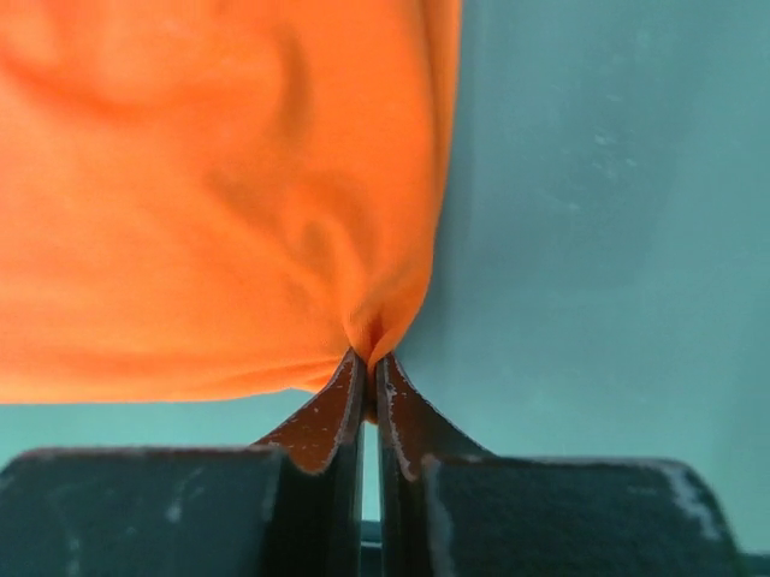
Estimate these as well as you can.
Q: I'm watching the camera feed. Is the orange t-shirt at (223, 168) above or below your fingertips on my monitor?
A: Above
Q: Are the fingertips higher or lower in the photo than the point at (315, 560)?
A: Higher
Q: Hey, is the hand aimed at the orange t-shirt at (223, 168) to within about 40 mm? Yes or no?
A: No
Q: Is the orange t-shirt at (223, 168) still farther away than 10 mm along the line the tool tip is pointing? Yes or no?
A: Yes
